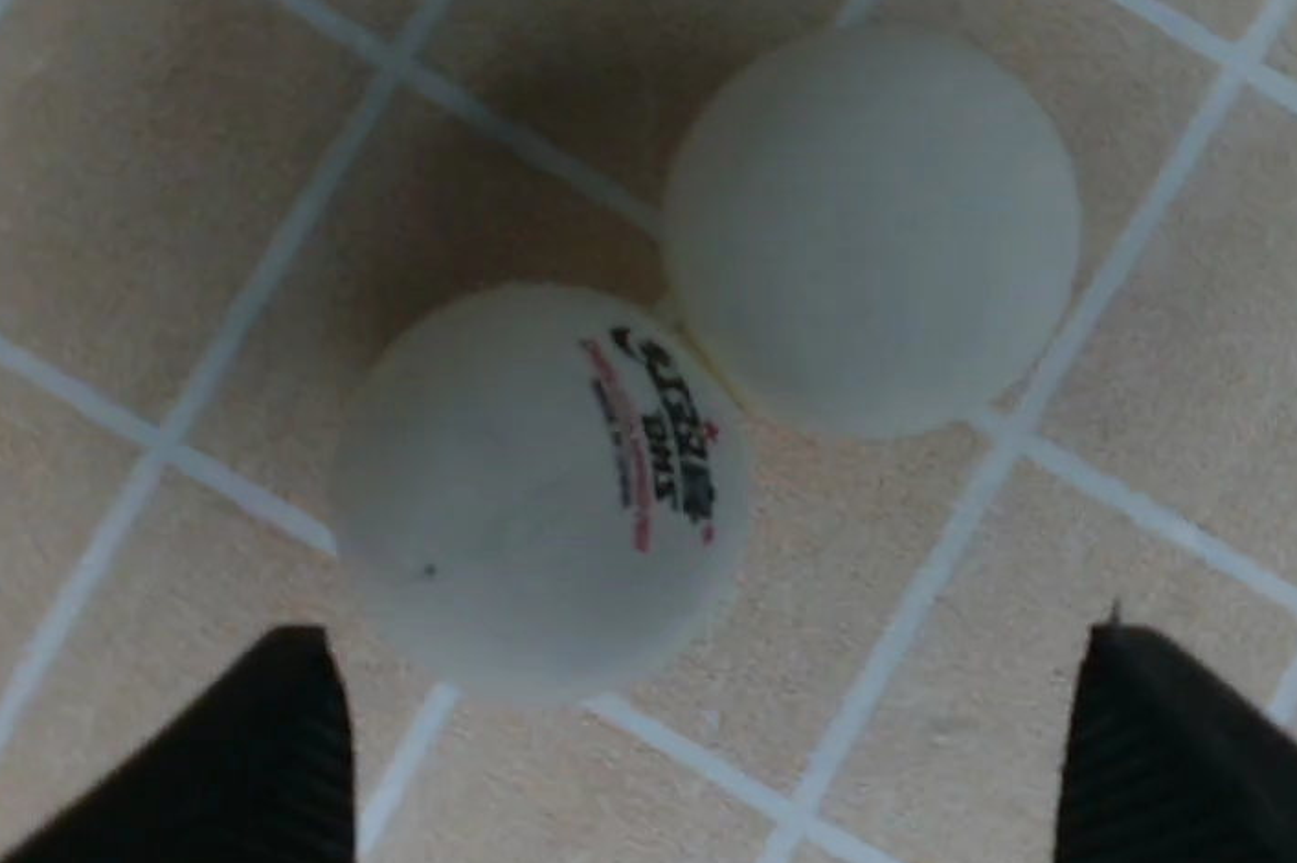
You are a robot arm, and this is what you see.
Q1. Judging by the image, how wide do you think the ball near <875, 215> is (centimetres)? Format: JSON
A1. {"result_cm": 3.8}

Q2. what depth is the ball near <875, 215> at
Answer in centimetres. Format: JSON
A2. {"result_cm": 14.5}

